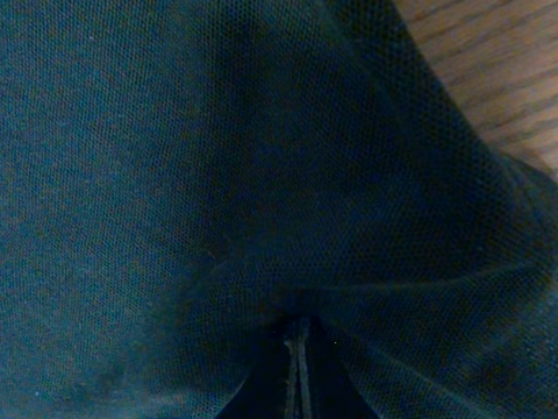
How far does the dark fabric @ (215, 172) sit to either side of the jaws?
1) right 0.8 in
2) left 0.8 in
2) left 0.8 in
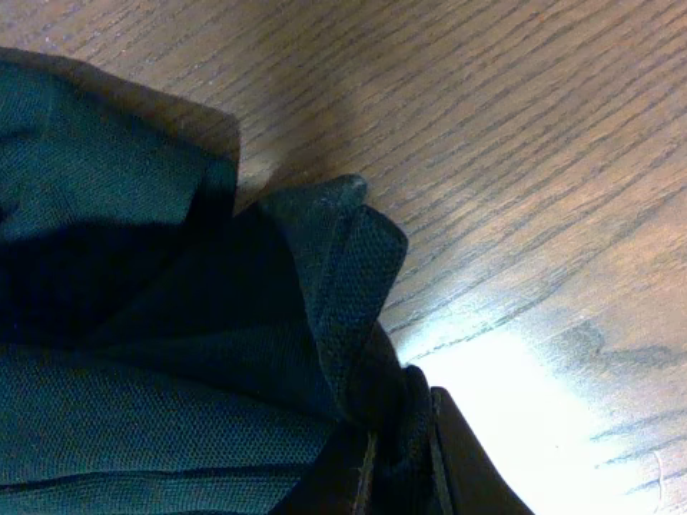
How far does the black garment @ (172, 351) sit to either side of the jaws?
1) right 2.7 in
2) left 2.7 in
2) left 2.7 in
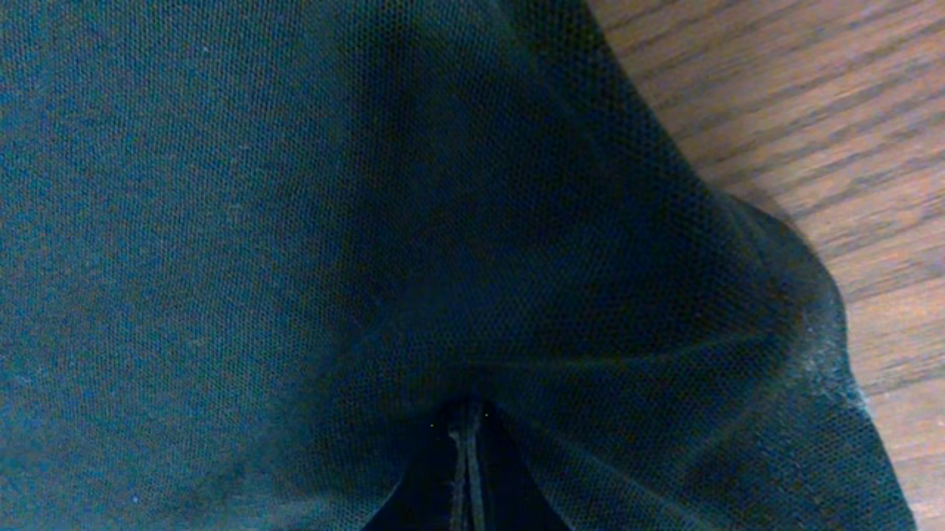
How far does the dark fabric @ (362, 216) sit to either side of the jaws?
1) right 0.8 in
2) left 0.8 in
2) left 0.8 in
